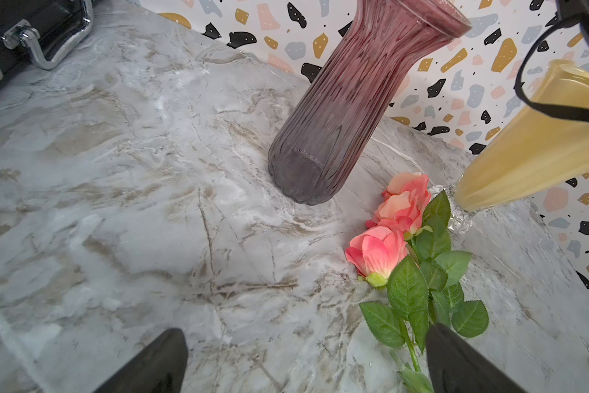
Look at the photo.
Q1. How would the gripper need to translate, in its own coordinates, for its tips to touch the purple vase?
A) right by 69 mm, down by 111 mm, forward by 139 mm
B) right by 69 mm, up by 111 mm, forward by 139 mm
C) left by 69 mm, up by 111 mm, forward by 139 mm
D) left by 69 mm, down by 111 mm, forward by 139 mm
A1. B) right by 69 mm, up by 111 mm, forward by 139 mm

